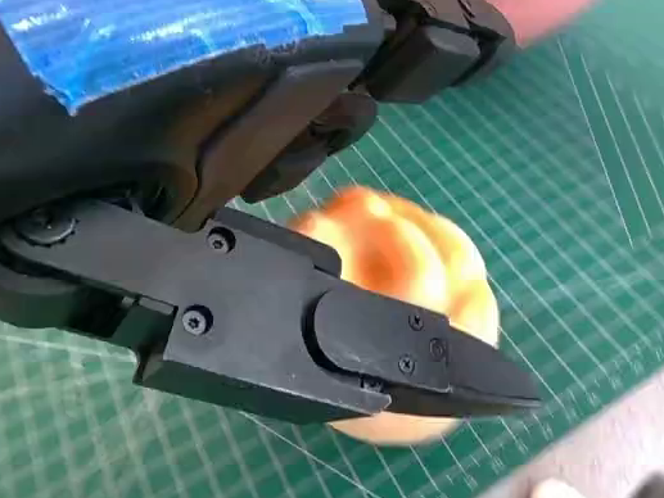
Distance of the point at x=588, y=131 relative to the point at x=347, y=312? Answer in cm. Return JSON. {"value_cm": 18.3}
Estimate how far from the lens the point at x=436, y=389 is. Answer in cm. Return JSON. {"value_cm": 9.2}
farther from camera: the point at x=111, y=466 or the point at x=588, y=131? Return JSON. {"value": "point at x=588, y=131"}
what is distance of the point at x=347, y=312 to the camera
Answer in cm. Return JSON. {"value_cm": 8.6}
